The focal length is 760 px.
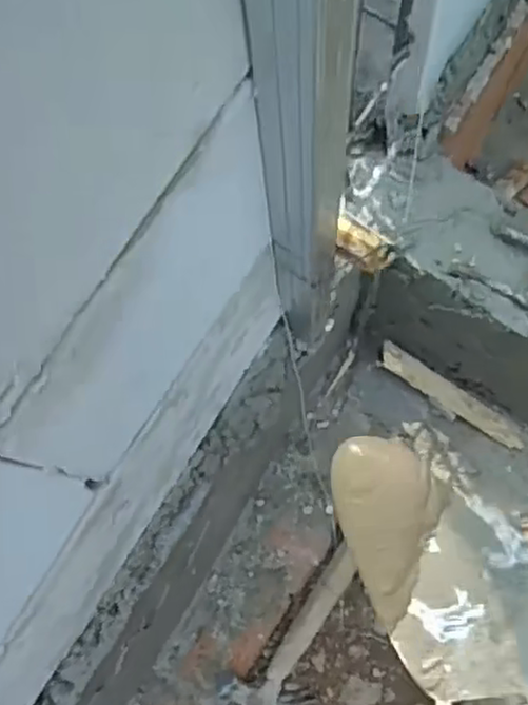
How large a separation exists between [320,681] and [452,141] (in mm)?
784

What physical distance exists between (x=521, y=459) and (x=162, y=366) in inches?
26.58

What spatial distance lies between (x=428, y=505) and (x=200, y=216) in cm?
19.4

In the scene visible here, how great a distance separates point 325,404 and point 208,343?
51.9 centimetres

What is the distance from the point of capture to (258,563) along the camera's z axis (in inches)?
39.85

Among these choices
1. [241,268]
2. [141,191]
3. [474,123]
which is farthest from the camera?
[474,123]

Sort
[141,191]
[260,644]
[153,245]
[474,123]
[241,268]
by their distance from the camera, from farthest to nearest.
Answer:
[474,123], [260,644], [241,268], [153,245], [141,191]

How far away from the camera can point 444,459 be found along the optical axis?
1.045 m

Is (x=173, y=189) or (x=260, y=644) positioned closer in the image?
(x=173, y=189)

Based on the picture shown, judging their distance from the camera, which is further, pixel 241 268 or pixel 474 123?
pixel 474 123

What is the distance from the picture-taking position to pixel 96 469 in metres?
0.499

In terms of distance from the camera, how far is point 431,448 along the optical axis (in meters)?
1.050

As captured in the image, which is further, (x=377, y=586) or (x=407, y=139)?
(x=407, y=139)

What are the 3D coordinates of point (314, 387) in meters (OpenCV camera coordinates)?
(0.072, 0.051, 1.066)

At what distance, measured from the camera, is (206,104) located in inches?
13.81

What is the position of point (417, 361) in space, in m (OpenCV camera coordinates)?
(0.213, 0.015, 1.038)

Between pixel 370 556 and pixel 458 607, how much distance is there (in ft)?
0.187

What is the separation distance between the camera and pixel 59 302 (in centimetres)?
32.6

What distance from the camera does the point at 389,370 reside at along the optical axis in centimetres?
103.1

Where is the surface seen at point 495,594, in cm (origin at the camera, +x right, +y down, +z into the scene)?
(11.4, 11.9, 36.0)

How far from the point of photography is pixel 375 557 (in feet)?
1.133

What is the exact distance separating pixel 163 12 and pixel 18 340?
0.445 ft

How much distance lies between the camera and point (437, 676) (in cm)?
36.7
